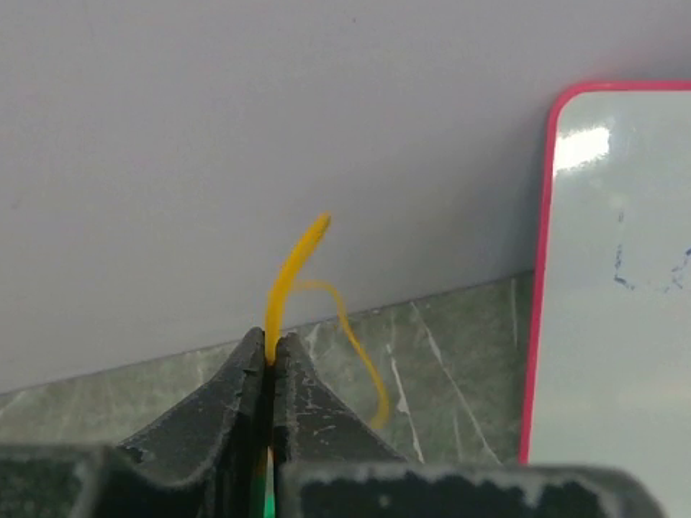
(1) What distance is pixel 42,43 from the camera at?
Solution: Roughly 292 millimeters.
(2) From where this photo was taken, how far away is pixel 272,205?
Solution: About 422 millimeters from the camera.
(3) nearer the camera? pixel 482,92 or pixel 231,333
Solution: Going with pixel 482,92.
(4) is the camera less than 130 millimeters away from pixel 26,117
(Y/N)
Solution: N.
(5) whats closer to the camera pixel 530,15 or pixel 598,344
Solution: Pixel 530,15 is closer.
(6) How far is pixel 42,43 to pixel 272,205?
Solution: I get 176 millimeters.
